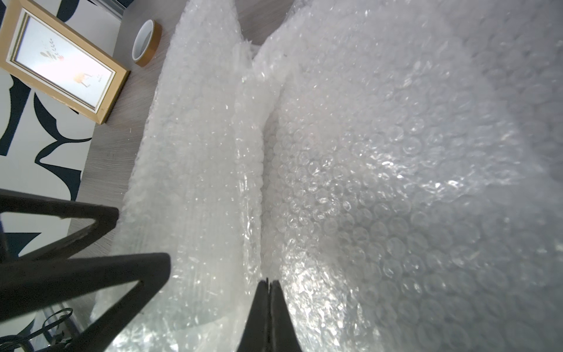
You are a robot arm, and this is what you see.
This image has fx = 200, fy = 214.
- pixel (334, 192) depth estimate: 14.3 centimeters
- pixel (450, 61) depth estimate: 11.5 centimeters
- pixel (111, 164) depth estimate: 41.7 centimeters
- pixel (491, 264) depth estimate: 9.4 centimeters
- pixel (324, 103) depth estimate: 15.7 centimeters
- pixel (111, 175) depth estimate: 40.2 centimeters
